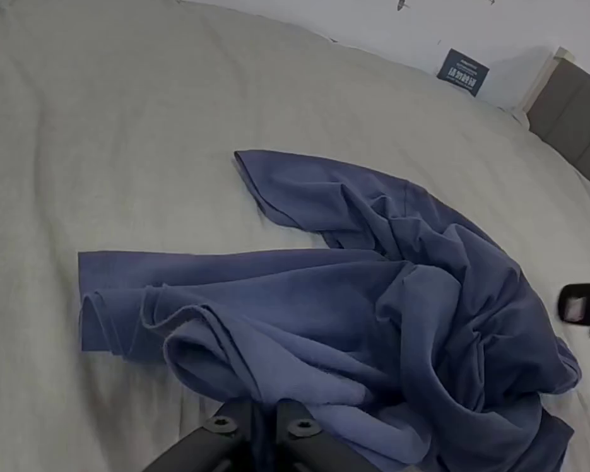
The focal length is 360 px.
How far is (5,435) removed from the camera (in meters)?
0.122

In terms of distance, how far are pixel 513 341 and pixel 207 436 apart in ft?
0.621

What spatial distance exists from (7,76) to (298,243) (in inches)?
15.64

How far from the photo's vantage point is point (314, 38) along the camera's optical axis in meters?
0.850

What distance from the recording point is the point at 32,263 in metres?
0.192

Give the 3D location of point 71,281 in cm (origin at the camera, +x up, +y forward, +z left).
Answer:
(-2.8, 19.6, 14.0)

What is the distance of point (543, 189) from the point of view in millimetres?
629

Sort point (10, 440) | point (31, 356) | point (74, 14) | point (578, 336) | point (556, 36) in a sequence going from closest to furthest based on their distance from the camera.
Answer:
point (10, 440), point (31, 356), point (578, 336), point (74, 14), point (556, 36)

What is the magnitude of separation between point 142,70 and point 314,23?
2.422 feet

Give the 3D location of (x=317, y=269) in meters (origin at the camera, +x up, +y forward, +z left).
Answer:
(-0.021, 0.227, -0.014)

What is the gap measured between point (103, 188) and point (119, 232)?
4.8 centimetres

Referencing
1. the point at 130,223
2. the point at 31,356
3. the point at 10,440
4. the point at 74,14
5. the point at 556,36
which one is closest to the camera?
the point at 10,440

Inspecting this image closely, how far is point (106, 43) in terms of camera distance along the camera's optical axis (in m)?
0.442

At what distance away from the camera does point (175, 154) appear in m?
0.310

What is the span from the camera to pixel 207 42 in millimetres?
562

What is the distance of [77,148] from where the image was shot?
27.2 centimetres

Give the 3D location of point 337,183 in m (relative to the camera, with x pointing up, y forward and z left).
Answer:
(0.047, 0.318, -0.039)

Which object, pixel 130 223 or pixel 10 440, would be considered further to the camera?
pixel 130 223

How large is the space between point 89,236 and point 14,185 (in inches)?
3.42

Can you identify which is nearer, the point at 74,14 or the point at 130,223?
the point at 130,223

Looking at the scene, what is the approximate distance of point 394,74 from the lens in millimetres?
825

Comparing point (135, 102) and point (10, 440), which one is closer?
point (10, 440)

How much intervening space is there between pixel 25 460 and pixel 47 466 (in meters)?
0.012
